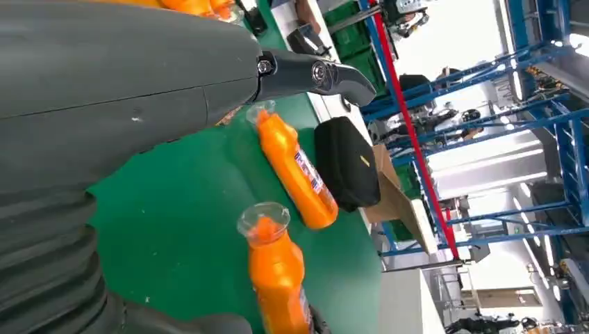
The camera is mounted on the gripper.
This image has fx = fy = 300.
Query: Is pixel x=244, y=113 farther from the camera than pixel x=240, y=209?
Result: yes
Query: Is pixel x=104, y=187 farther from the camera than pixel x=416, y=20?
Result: no
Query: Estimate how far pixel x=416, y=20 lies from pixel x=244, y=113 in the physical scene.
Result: 390.4 centimetres
